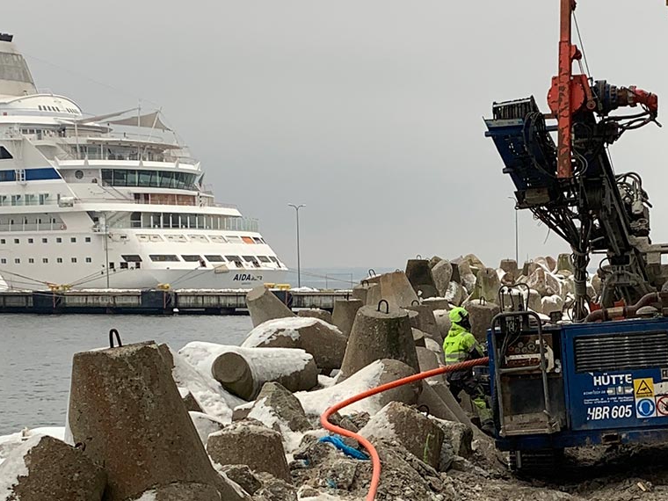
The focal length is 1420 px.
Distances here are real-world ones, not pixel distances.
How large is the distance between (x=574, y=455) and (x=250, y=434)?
5.03m

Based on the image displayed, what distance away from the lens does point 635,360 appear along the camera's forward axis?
11115 mm

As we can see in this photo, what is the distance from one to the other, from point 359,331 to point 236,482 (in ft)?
22.2

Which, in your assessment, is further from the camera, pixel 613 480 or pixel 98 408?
pixel 613 480

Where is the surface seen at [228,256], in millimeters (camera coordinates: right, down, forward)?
(-5439, 301, 76007)

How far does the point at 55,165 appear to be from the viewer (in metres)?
77.4

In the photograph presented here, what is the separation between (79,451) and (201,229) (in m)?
70.4

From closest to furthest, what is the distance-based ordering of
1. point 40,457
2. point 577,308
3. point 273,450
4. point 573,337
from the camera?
point 40,457, point 273,450, point 573,337, point 577,308

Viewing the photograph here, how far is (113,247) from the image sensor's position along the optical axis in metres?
73.8

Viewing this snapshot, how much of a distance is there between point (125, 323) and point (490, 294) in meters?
27.9

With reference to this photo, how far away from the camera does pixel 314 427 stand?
12.2 m

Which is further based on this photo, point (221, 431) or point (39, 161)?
point (39, 161)

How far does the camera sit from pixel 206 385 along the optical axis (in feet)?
48.0

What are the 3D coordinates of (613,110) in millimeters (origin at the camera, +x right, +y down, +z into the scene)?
(3076, -1550, 15460)

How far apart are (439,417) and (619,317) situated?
2.06m

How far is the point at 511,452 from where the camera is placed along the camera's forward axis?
473 inches

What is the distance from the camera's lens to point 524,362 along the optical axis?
11.4m

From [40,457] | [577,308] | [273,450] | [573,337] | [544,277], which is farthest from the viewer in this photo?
[544,277]

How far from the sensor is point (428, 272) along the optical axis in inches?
1258

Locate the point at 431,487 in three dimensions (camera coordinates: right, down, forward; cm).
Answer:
(72, 175, 1049)

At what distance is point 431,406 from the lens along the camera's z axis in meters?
13.5

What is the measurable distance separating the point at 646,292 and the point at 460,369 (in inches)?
133

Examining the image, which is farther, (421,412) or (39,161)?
(39,161)
